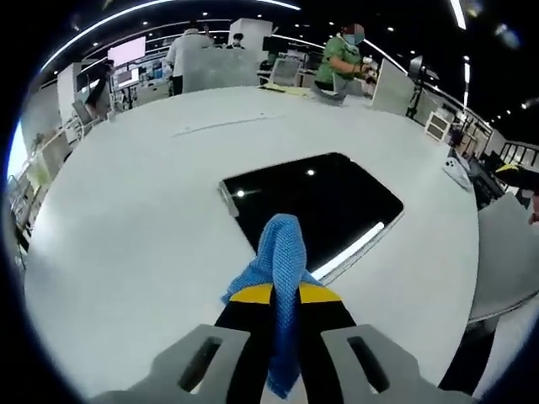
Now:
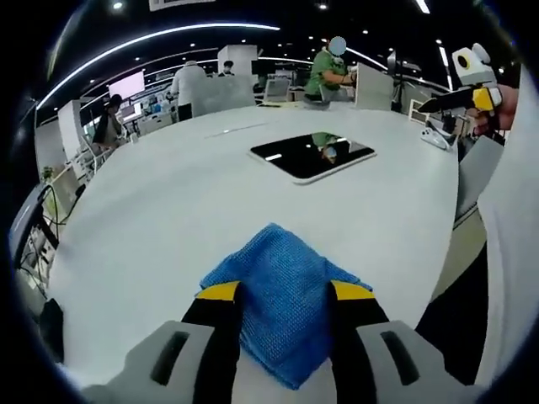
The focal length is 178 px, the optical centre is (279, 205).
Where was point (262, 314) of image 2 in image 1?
moved
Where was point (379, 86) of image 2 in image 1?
[399, 89]
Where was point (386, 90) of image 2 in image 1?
[404, 94]
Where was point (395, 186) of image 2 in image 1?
[420, 289]
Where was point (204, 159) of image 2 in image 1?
[156, 187]
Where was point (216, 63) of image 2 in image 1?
[227, 34]
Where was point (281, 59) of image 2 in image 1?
[296, 40]
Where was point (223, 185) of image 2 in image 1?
[166, 271]
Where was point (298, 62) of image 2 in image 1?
[313, 46]
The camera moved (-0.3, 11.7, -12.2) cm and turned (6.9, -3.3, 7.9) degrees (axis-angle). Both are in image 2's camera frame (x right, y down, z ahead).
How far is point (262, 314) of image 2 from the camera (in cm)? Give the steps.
Match in image 1: it moved, so can't triangulate
Depth by eye ≈ 9.2 cm
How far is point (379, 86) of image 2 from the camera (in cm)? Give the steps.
Match in image 1: (399, 89)
Lens distortion: too large to triangulate
Depth by eye ≈ 108.2 cm
